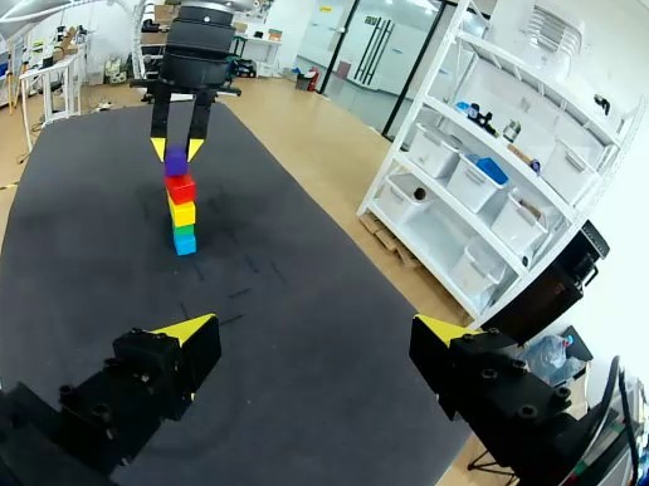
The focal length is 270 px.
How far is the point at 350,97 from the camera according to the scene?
3.516 metres

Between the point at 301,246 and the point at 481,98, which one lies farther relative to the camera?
the point at 481,98

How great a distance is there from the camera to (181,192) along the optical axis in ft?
1.029

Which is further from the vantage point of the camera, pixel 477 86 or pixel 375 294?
pixel 477 86

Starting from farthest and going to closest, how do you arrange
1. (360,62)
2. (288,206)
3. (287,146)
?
(360,62), (287,146), (288,206)

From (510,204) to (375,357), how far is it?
47.06 inches

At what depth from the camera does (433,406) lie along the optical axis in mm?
331

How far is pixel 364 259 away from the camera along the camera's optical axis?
1.678ft

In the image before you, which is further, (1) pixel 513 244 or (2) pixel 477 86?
(2) pixel 477 86

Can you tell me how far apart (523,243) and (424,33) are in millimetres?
2843

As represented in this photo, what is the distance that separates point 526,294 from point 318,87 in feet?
13.086

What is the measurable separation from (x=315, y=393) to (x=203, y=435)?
152 mm

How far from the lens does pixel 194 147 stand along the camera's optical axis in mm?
295

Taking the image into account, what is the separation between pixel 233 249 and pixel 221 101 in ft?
9.420

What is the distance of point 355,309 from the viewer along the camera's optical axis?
42.2 cm

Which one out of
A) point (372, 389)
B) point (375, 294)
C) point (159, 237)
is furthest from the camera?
point (375, 294)

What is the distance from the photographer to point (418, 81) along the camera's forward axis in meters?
2.709

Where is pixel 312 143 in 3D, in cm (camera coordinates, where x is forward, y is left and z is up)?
(245.9, 11.7, 96.3)

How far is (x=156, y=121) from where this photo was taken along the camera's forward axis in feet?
0.799

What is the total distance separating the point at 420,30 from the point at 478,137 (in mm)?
2393

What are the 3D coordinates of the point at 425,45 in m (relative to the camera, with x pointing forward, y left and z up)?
(2.382, -1.233, 2.362)

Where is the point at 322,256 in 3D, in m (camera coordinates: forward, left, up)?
(0.479, 0.003, -0.025)

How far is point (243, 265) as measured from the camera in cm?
40.7
